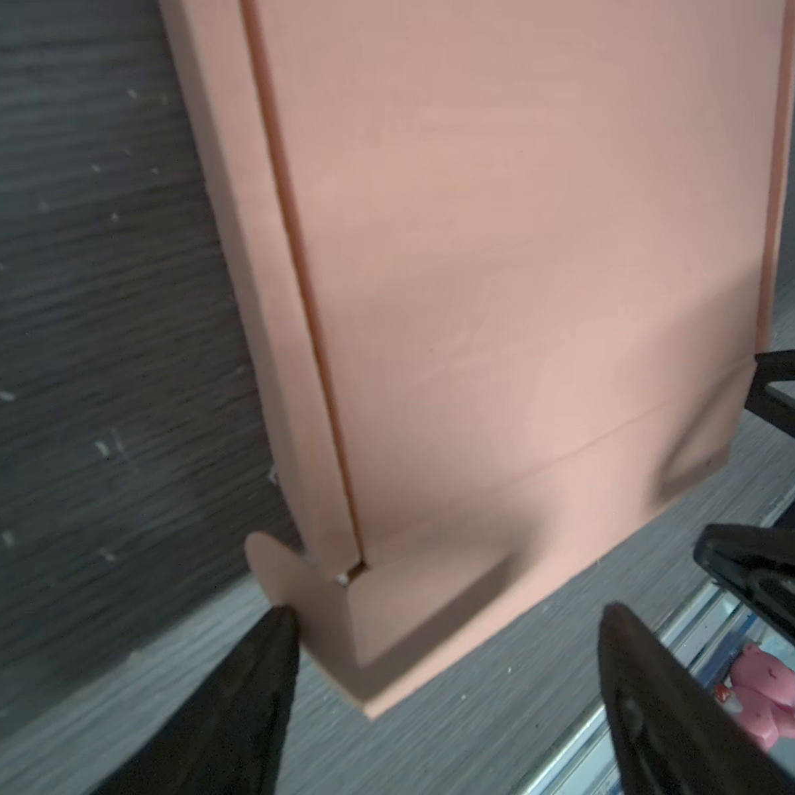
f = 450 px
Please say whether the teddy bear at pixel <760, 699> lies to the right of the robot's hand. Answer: Yes.
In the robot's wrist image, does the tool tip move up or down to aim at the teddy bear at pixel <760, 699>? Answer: Down.
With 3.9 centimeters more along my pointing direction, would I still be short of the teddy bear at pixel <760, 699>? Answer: Yes.
